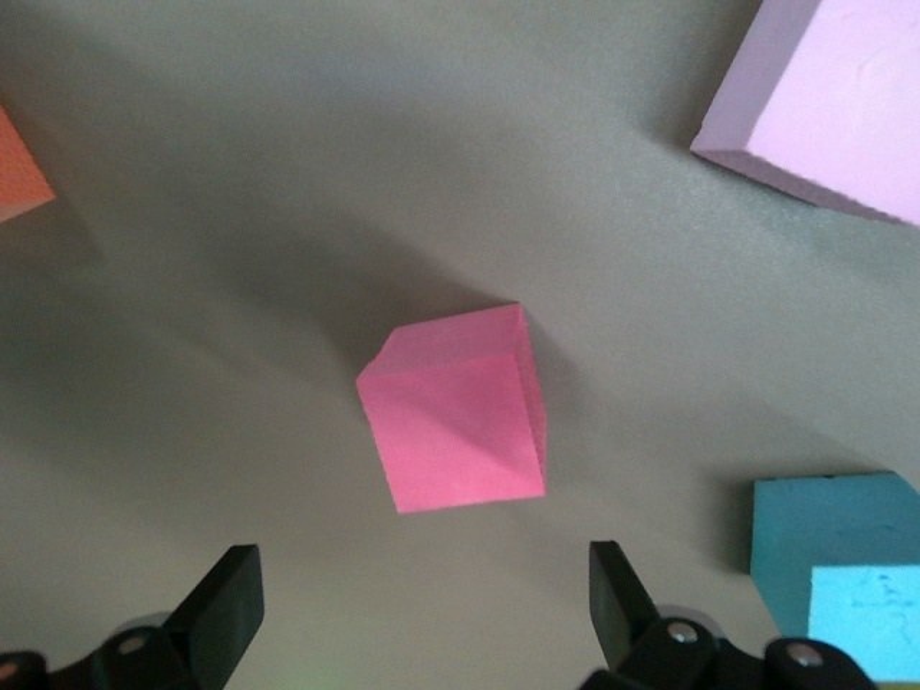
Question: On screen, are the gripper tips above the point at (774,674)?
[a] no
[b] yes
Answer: b

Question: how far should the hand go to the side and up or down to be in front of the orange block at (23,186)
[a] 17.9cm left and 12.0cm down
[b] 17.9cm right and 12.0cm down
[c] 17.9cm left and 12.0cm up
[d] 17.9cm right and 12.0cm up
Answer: c

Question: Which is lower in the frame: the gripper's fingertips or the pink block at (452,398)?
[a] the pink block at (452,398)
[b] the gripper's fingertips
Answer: b

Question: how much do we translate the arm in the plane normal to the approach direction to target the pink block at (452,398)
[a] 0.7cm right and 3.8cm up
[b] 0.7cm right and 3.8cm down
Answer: a

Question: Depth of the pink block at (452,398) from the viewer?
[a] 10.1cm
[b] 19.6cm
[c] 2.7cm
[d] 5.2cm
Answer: b

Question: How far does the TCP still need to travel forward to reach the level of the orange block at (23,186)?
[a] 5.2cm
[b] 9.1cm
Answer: b

